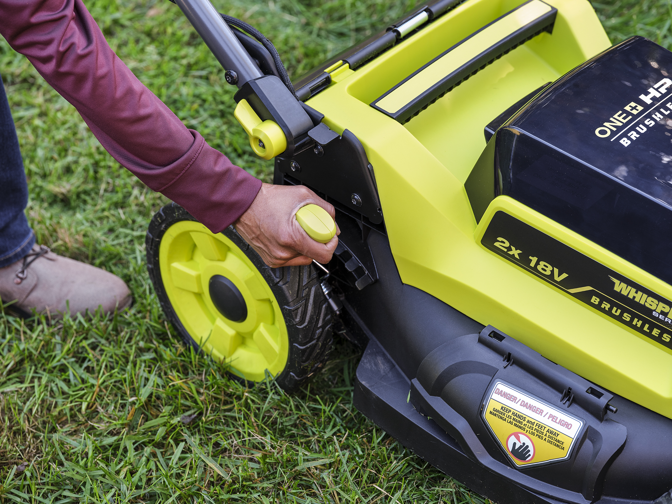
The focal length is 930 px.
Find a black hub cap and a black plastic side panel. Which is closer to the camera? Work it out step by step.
Black hub cap: pixel (228, 298), depth ≈ 102.7 cm
Black plastic side panel: pixel (337, 172), depth ≈ 93.1 cm
Depths: 93.1 < 102.7
Closer to the camera: black plastic side panel
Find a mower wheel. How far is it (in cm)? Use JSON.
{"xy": [238, 301], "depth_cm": 102.1}
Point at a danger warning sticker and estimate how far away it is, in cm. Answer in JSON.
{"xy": [529, 426], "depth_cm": 83.5}
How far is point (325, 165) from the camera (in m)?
0.934
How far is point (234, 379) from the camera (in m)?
1.096
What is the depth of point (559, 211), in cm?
84.5
